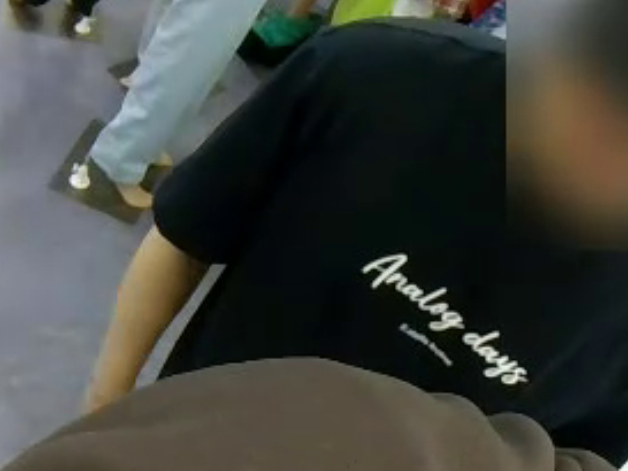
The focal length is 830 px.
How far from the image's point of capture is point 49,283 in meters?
2.12

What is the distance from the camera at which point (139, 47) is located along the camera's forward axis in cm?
303.8

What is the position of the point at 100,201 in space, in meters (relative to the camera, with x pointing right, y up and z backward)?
(-0.628, 0.113, -2.412)

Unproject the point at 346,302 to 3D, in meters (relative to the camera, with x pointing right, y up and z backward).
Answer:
(0.025, -0.052, -0.654)

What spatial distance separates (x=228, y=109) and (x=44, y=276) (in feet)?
3.60

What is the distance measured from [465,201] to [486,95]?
0.260 feet

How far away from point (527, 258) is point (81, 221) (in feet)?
6.25

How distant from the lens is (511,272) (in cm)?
61.2

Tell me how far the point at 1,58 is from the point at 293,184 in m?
2.33

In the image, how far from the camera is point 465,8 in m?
2.12

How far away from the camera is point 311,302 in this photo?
0.67 metres

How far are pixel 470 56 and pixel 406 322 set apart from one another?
0.686 feet

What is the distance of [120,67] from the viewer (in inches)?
114.52

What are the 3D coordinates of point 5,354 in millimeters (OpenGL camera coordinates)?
(-749, -261, -1918)

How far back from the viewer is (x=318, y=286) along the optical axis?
26.05 inches

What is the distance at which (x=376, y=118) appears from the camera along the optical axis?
62.6 centimetres

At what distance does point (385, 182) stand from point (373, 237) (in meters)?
0.04

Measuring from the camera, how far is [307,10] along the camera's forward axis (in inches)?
128.06
